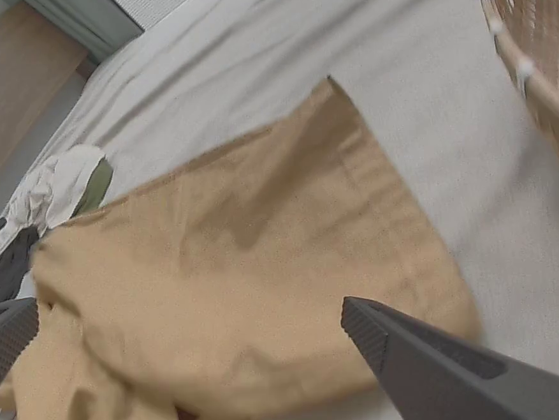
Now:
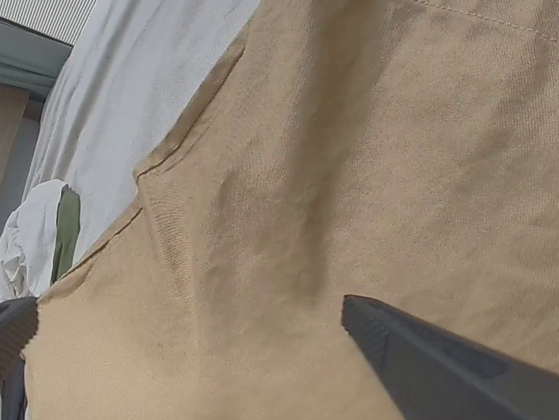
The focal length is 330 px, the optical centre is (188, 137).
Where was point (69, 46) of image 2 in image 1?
[138, 29]
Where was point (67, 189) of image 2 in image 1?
[104, 160]
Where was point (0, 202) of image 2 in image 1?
[26, 135]
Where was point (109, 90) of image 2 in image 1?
[168, 105]
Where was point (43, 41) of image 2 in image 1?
[117, 12]
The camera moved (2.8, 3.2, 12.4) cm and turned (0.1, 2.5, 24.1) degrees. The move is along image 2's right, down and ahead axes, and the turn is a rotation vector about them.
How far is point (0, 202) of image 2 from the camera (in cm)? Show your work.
In image 1: (26, 135)
Lens distortion: too large to triangulate
Depth by eye ~ 100.1 cm
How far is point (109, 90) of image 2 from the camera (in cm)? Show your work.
In image 1: (168, 105)
Lens distortion: small
Without the rotation = (168, 105) rotated by (-0.1, -2.5, -24.1) degrees = (143, 119)
Shift in x = 143 - 109 = 34 px
Pixels from centre = 143 - 188 = -45 px
Depth = (focal length * move right - pixels from centre * move ahead) / shift = (330 * 2.8 - (-45) * 12.4) / 34 = (924 - (-558)) / 34 = 1482 / 34 = 43.6 cm
